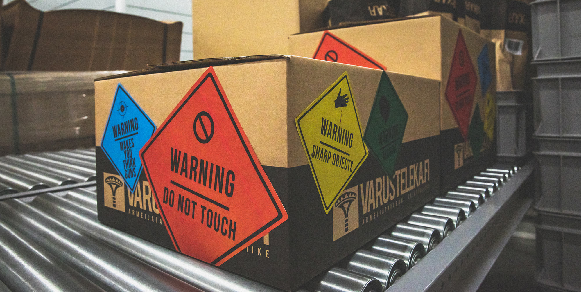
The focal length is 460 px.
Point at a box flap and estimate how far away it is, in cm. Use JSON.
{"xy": [197, 65], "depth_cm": 58.8}
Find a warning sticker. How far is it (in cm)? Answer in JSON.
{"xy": [208, 176], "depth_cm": 58.7}
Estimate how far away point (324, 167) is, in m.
0.568
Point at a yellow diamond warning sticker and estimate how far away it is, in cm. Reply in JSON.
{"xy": [332, 139], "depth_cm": 57.8}
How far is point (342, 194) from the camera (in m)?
0.603
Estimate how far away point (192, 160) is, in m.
0.605
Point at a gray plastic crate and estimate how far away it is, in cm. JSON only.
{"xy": [511, 129], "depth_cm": 135.7}
